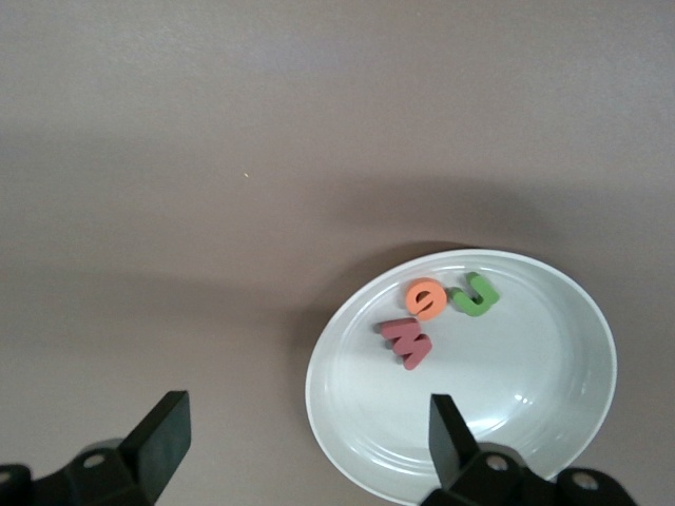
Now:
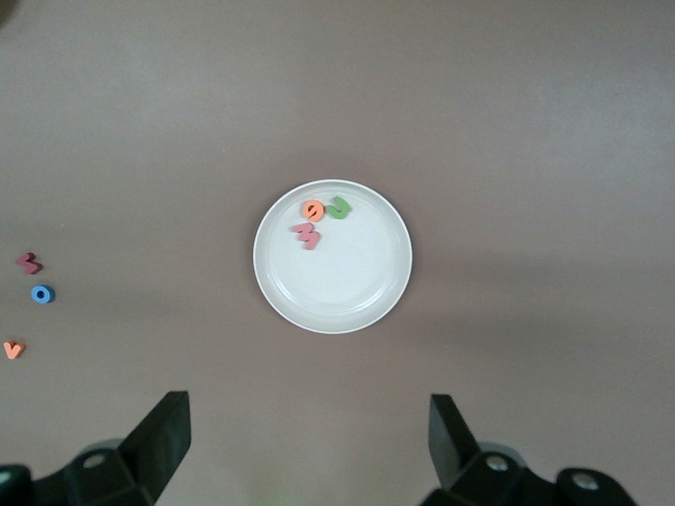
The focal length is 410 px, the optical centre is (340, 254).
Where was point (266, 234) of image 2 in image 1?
[330, 343]
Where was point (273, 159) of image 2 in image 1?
[349, 196]
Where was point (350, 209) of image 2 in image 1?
[496, 296]
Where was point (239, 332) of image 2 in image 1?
[271, 486]
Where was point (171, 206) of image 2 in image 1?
[141, 279]
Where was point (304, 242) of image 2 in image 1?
[401, 356]
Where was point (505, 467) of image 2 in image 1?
on the gripper
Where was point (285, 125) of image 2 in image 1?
[378, 127]
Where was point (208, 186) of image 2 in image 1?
[214, 244]
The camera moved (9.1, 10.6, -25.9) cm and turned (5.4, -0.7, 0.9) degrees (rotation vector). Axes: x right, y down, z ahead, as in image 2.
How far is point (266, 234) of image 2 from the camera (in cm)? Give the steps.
Same point in image 1: (330, 343)
Lens distortion: small
Without the rotation = (330, 343) rotated by (-5.4, 0.7, -0.9) degrees = (337, 385)
Shift in y = 385 - 234 = 151 px
Pixels from centre = 385 - 254 = 131 px
Depth = (focal length · move down - pixels from centre · move ahead) / shift = (410 · 10.6 - 131 · (-25.9)) / 151 = (4346 - (-3392.9)) / 151 = 7738.9 / 151 = 51.3 cm
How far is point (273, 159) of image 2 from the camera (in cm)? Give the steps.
Same point in image 1: (349, 196)
Lens distortion: small
Without the rotation = (349, 196) rotated by (-5.4, 0.7, -0.9) degrees = (353, 235)
Shift in x = 353 - 273 = 80 px
Pixels from centre = 353 - 340 = 13 px
Depth = (focal length · move right - pixels from centre · move ahead) / shift = (410 · 9.1 - 13 · (-25.9)) / 80 = (3731 - (-336.7)) / 80 = 4067.7 / 80 = 50.8 cm
